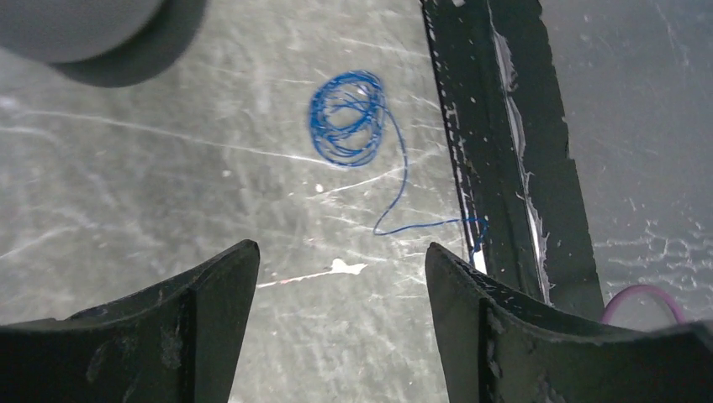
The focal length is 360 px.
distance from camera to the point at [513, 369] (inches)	2.6
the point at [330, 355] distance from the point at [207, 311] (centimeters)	29.2
